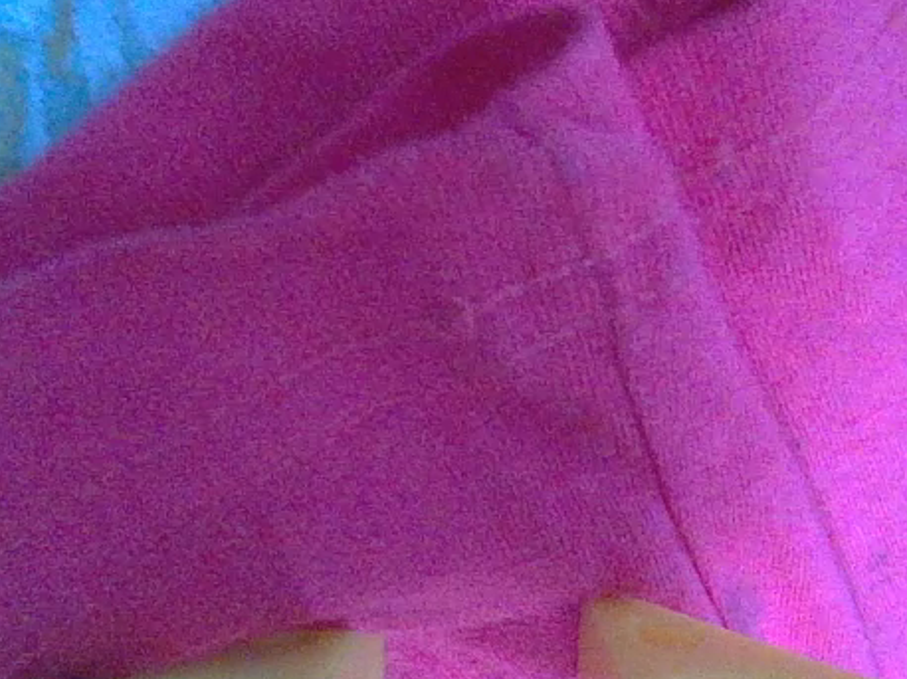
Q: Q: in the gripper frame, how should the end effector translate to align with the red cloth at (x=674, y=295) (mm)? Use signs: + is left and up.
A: -21, 42
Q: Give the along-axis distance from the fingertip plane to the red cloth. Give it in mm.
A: 6
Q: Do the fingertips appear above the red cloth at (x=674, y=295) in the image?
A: no
